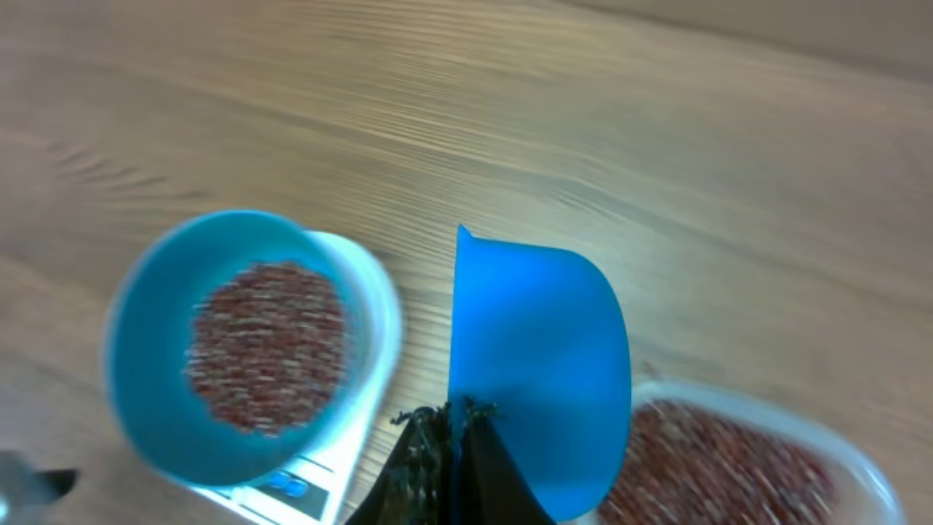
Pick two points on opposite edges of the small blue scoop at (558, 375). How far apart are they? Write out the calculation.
Actual size ~ 4.0 cm
Endpoints: (451, 370), (630, 379)
Size in the image = sqrt((630 - 451)**2 + (379 - 370)**2) = 179 px
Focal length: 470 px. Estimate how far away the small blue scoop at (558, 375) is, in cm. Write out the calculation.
Distance = focal length * actual size / size in the image = 470 * 4.0 / 179 = 10.5 cm
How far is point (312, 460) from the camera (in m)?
0.35
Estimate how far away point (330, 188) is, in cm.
40.7
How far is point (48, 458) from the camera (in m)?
0.40
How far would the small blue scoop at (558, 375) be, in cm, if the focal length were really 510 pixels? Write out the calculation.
Distance = focal length * actual size / size in the image = 510 * 4.0 / 179 = 11.4 cm
